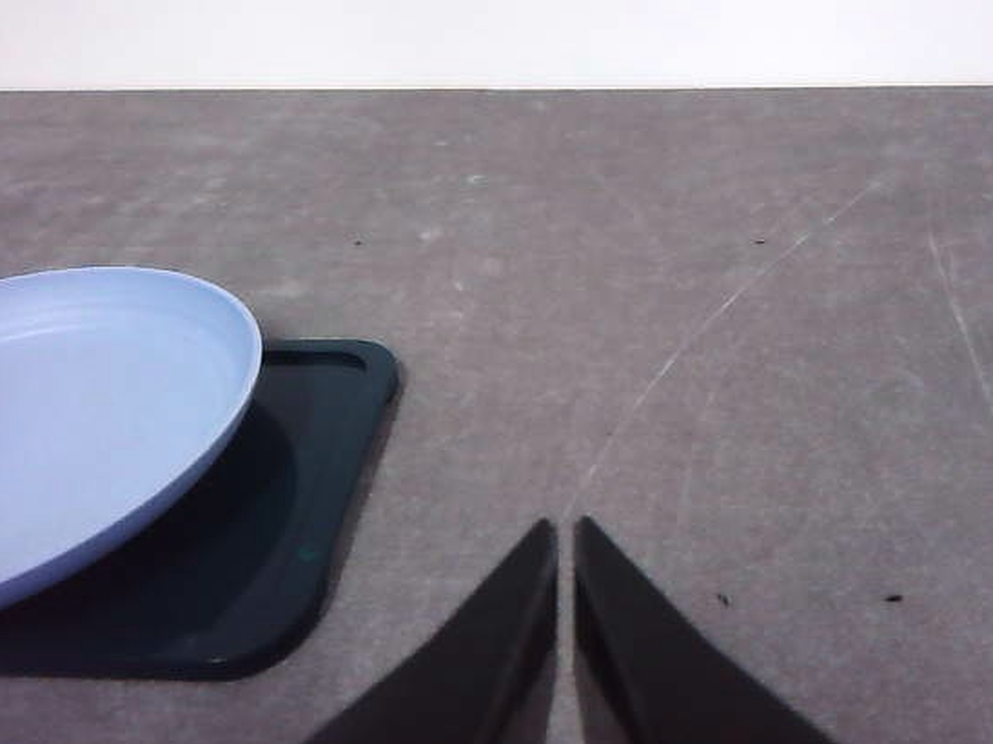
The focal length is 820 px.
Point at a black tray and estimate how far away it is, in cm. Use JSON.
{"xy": [213, 592], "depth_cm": 25.4}
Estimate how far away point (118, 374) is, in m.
0.34
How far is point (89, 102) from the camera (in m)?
0.68
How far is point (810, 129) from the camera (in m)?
0.61
